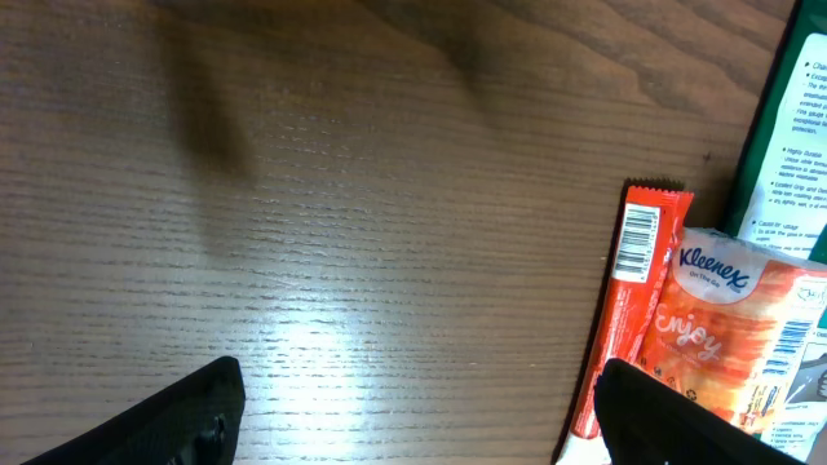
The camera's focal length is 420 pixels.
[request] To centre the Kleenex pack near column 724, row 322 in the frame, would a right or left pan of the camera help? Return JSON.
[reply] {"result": "right"}
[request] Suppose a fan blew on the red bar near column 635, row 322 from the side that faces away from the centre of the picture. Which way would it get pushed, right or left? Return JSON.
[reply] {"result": "left"}
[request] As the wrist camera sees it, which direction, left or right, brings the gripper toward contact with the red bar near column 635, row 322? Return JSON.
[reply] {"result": "right"}
